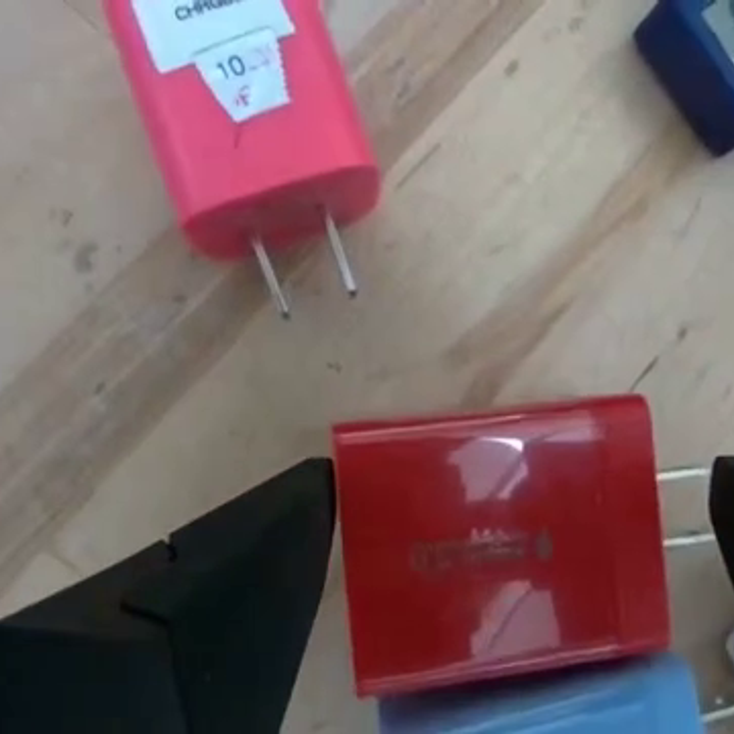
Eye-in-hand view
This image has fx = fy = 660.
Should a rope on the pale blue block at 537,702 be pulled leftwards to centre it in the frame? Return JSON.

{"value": "yes"}

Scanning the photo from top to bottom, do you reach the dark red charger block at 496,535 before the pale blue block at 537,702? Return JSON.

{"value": "yes"}

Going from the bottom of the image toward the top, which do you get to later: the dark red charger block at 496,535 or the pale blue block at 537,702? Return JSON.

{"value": "the dark red charger block"}

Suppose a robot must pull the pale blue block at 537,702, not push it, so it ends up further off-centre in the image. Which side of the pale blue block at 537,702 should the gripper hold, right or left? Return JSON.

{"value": "right"}

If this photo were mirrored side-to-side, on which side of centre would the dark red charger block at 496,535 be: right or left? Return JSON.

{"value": "left"}

